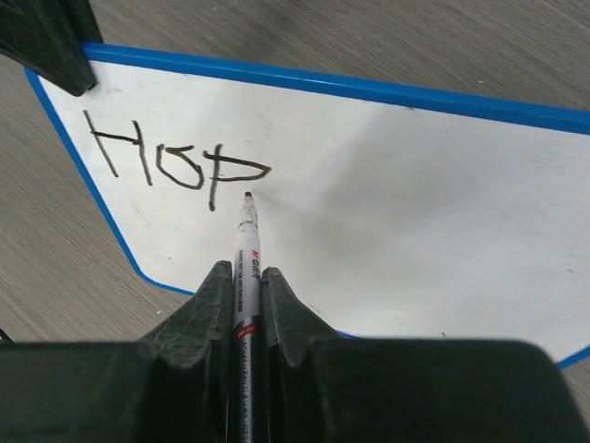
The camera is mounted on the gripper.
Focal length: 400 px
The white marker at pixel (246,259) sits 0.14 m from the camera.
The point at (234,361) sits 0.10 m from the camera.
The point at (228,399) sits 0.09 m from the camera.
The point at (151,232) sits 0.25 m from the camera.
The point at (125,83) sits 0.16 m from the camera.
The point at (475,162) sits 0.14 m from the camera.
